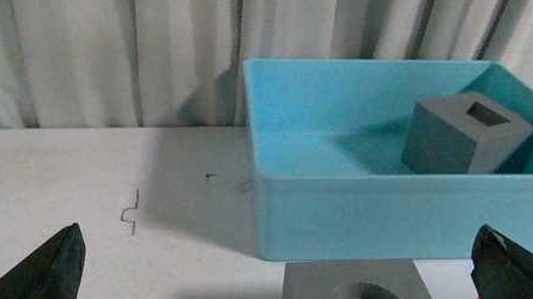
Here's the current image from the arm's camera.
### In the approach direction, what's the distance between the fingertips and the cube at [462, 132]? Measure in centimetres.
That'd be 33.3 centimetres.

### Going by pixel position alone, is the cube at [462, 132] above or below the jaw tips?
In the picture, the cube at [462, 132] is above the jaw tips.

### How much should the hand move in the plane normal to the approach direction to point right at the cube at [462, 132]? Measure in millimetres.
You'd move 230 millimetres right and 170 millimetres down.

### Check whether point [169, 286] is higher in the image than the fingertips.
No.

